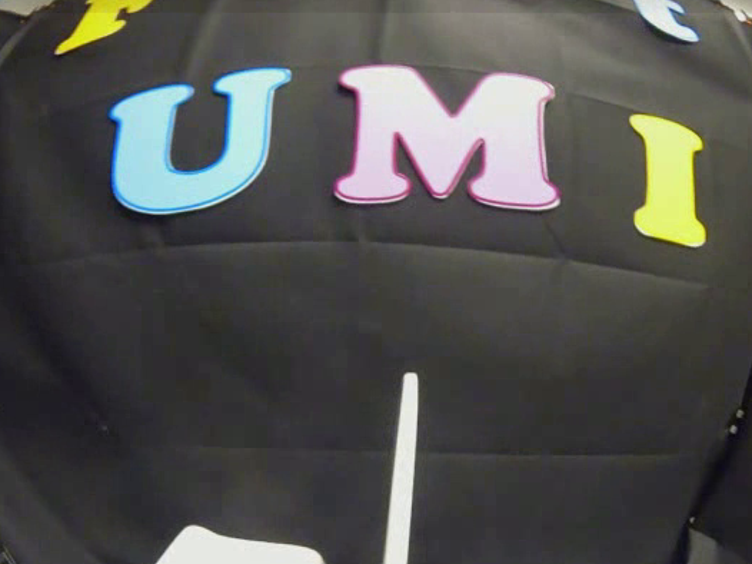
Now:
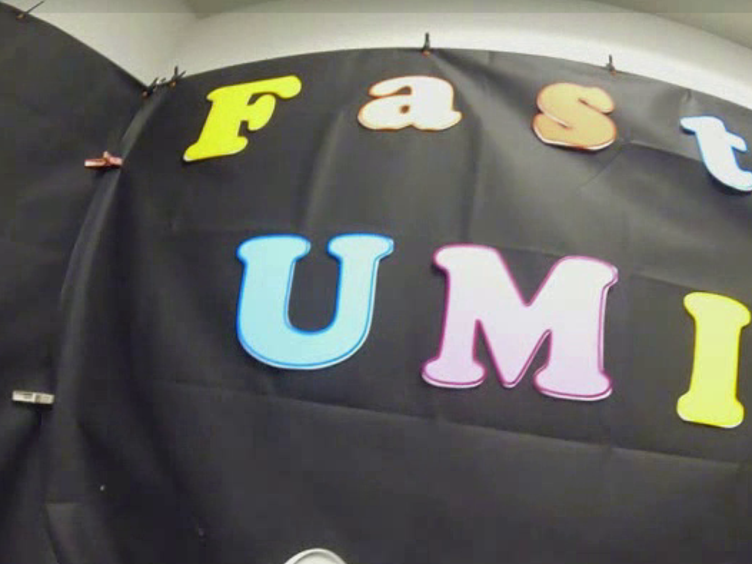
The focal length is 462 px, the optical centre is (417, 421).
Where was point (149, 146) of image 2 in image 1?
[20, 57]
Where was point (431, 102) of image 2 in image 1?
out of view
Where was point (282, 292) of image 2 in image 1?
[162, 138]
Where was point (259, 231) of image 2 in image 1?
[135, 90]
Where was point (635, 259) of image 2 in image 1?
[572, 80]
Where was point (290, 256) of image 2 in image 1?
[171, 104]
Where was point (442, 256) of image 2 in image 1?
[349, 77]
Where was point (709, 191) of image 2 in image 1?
[647, 36]
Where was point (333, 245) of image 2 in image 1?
[220, 84]
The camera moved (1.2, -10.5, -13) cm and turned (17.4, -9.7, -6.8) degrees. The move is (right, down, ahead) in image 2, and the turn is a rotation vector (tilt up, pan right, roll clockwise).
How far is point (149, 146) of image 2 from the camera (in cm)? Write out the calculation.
Same point in image 1: (20, 57)
Lens distortion: too large to triangulate
Depth ≈ 89.4 cm
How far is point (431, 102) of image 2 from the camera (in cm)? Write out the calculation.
Same point in image 1: out of view, so can't triangulate
Depth ≈ 84.2 cm
